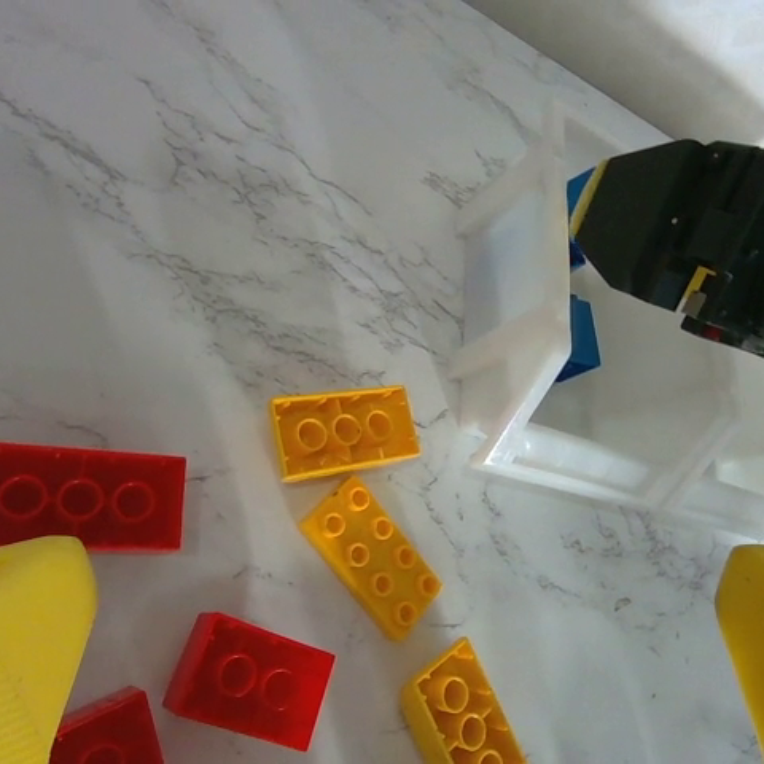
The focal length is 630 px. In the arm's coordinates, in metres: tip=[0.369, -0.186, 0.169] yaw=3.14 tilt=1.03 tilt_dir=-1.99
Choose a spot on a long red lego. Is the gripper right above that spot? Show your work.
Long red lego: pixel (116, 500)
Going straight down, the gripper lands at: (155, 602)
Gap right in the picture ≈ -0.021 m
Gap up in the picture ≈ 0.030 m
Picture right, in the arm's axes = (cos(yaw), sin(yaw)) = (cos(3.14), sin(3.14)) = (-1.000, 0.002)
Picture up, in the arm's axes = (-sin(yaw), cos(yaw)) = (-0.002, -1.000)
Move = gap right · picture right + gap up · picture up = -0.021 · (-1.000, 0.002) + 0.030 · (-0.002, -1.000) = (0.021, -0.030) m
Target = tip + move = (0.369, -0.186) + (0.021, -0.030) = (0.390, -0.216) m
Length of the move = √(0.021² + (-0.030)²) = 0.037 m
Lined up (within 0.02 m)? 0.037 ≥ 0.02, so no
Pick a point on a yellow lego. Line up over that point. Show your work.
Yellow lego: pixel (349, 529)
Going straight down, the gripper lands at: (155, 602)
Gap right in the picture ≈ 0.070 m
Gap up in the picture ≈ 0.031 m
Picture right, in the arm's axes = (cos(yaw), sin(yaw)) = (cos(3.14), sin(3.14)) = (-1.000, 0.002)
Picture up, in the arm's axes = (-sin(yaw), cos(yaw)) = (-0.002, -1.000)
Move = gap right · picture right + gap up · picture up = 0.070 · (-1.000, 0.002) + 0.031 · (-0.002, -1.000) = (-0.070, -0.031) m
Target = tip + move = (0.369, -0.186) + (-0.070, -0.031) = (0.299, -0.217) m
Length of the move = √((-0.070)² + (-0.031)²) = 0.077 m
Lined up before the move (within 0.02 m)? 0.077 ≥ 0.02, so no
